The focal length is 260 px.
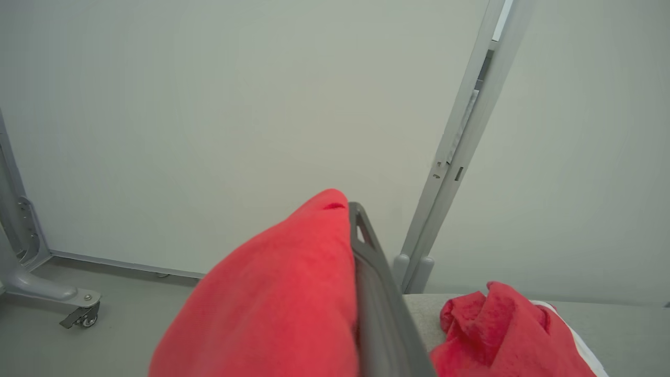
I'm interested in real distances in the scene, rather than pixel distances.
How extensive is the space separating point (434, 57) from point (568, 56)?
0.902ft

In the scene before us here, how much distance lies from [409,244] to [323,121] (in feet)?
1.28

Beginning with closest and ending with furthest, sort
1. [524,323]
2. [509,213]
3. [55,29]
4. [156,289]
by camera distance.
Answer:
[524,323] < [55,29] < [509,213] < [156,289]

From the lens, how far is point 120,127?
538mm

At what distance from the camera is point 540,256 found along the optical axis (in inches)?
27.46

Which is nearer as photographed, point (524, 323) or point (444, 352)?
point (524, 323)

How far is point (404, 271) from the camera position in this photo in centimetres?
69.6

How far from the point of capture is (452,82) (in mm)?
521

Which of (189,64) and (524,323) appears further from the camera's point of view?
(189,64)

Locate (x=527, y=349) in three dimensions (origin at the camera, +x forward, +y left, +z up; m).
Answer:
(0.226, -0.176, -0.148)

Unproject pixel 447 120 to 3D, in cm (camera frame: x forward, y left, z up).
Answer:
(55.3, -24.4, 14.5)

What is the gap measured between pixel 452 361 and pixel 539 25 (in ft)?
1.98

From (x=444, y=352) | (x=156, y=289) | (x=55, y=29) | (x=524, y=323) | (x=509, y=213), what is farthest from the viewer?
(x=156, y=289)

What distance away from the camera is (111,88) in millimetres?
503

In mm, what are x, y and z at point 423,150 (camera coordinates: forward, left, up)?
(578, -199, 85)

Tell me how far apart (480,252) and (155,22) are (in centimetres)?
90.3

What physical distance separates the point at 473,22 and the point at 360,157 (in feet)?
1.11

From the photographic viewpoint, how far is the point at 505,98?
0.53 metres

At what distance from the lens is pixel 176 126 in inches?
21.33

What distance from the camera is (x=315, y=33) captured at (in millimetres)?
476

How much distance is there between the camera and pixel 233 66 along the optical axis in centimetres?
49.6

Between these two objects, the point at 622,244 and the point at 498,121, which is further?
the point at 622,244

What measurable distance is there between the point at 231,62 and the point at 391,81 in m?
0.32
